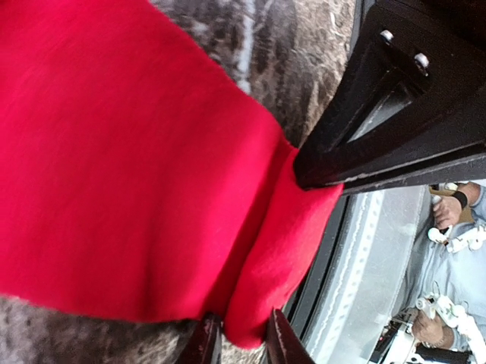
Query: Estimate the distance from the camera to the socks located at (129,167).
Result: 66 millimetres
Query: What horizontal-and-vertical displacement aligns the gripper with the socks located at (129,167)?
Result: 31 millimetres to the left, 61 millimetres up
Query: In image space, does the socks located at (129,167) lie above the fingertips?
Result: yes
